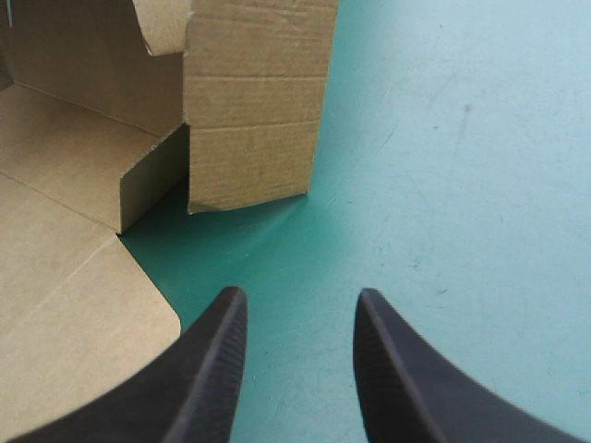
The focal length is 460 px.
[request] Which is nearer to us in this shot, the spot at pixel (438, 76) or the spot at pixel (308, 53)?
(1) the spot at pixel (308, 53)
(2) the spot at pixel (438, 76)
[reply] (1) the spot at pixel (308, 53)
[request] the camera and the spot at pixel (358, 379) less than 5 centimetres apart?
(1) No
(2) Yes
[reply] (1) No
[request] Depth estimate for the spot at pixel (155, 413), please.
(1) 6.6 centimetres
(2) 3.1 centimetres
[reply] (1) 6.6 centimetres
